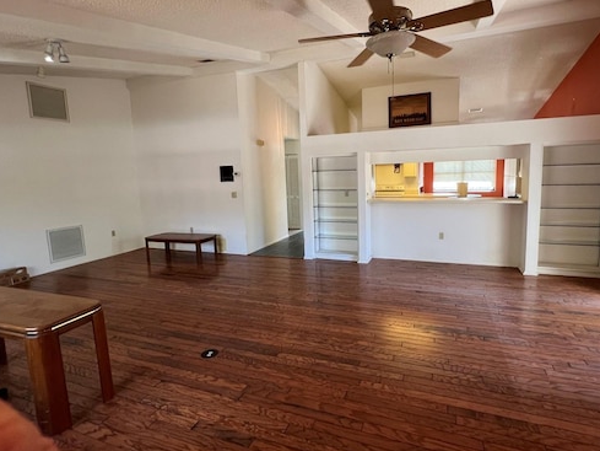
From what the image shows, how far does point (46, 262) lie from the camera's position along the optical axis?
567 cm

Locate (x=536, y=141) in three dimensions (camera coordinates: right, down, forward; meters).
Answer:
(3.12, -1.10, 3.93)

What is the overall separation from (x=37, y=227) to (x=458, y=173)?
8.79m

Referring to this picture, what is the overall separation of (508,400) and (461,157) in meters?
3.45

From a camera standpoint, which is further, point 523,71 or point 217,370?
point 523,71

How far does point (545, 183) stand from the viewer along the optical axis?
14.0 ft

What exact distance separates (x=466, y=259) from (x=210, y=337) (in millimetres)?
3880

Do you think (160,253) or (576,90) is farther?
(160,253)

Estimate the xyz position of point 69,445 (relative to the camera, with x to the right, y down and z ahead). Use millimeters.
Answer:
(-1295, 1238, 2050)

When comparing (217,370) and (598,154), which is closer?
(217,370)

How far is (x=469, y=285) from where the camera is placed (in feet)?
13.2

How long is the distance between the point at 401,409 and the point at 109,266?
17.9ft

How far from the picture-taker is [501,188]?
25.8 feet

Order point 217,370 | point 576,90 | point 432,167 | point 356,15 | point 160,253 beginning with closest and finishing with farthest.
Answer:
point 217,370 → point 356,15 → point 576,90 → point 160,253 → point 432,167

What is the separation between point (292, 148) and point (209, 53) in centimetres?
389

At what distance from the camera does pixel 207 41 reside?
14.4 ft

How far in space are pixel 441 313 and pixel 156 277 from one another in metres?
4.06

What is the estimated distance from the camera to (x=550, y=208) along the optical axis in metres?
4.29

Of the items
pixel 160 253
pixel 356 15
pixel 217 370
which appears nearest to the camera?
pixel 217 370

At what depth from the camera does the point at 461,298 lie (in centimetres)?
367

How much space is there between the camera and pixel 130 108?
6715mm

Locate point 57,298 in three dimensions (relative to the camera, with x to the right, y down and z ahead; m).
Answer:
(-1.64, 0.48, 2.40)

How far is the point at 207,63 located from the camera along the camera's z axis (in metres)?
5.71
